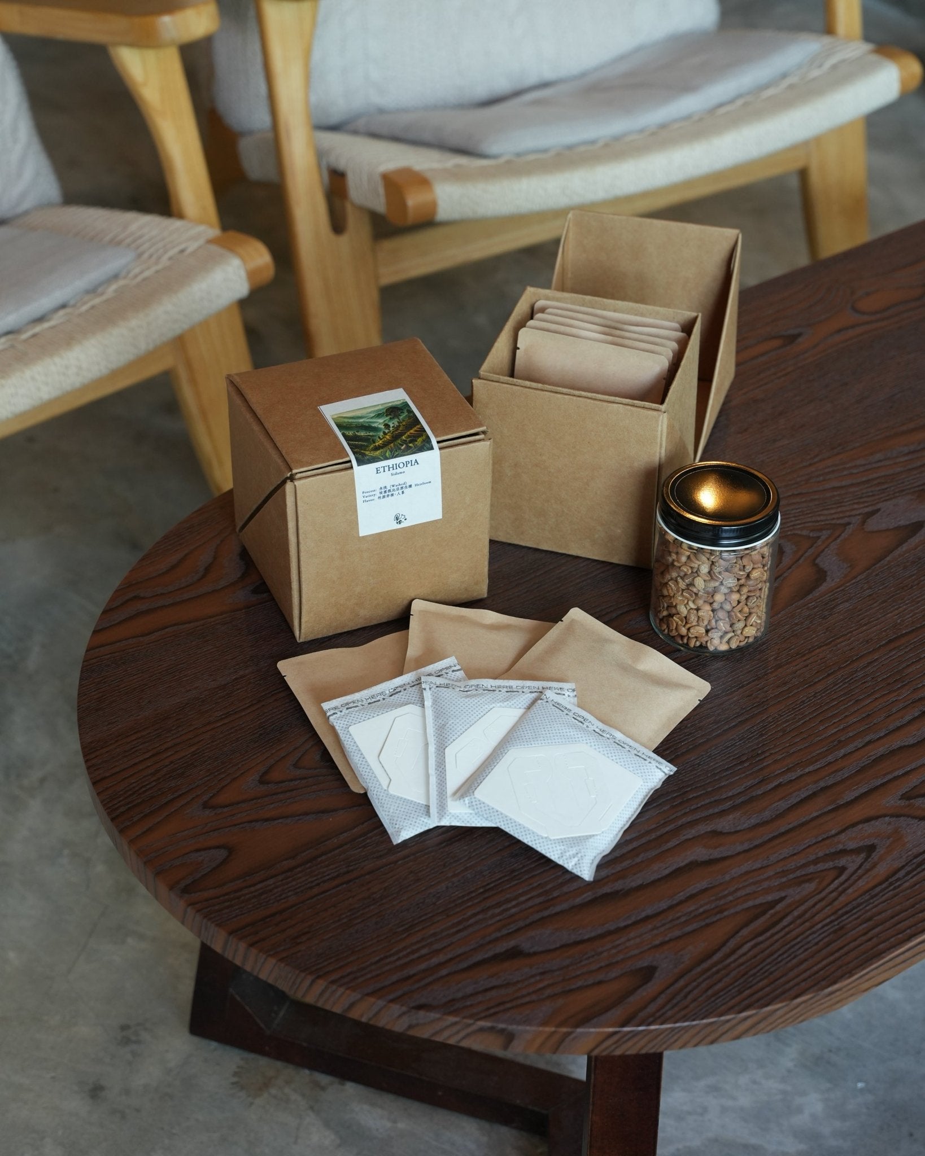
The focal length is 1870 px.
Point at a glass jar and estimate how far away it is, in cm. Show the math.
Location: (714, 556)
Endpoints: (702, 651), (723, 462)
Apparent span = √((723 - 702)² + (651 - 462)²) = 190 px
Physical span ≈ 11.0 cm
Depth = focal length · physical span / apparent span = 1870 · 11.0 / 190 = 108.3 cm
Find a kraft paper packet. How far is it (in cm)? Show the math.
Location: (614, 678)
Endpoints: (538, 643), (688, 712)
Apparent span = √((688 - 538)² + (712 - 643)²) = 165 px
Physical span ≈ 9.6 cm
Depth = focal length · physical span / apparent span = 1870 · 9.6 / 165 = 108.8 cm
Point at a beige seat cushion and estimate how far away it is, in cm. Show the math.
Location: (623, 157)
Endpoints: (253, 176), (896, 97)
Apparent span = √((896 - 253)² + (176 - 97)²) = 648 px
Physical span ≈ 63.1 cm
Depth = focal length · physical span / apparent span = 1870 · 63.1 / 648 = 182.1 cm
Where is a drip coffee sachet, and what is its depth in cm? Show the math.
Location: (566, 783)
Endpoints: (471, 780), (660, 785)
Apparent span = √((660 - 471)² + (785 - 780)²) = 189 px
Physical span ≈ 10.3 cm
Depth = focal length · physical span / apparent span = 1870 · 10.3 / 189 = 101.9 cm
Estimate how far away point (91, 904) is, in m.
1.449
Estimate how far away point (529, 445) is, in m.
1.157
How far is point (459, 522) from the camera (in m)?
1.122
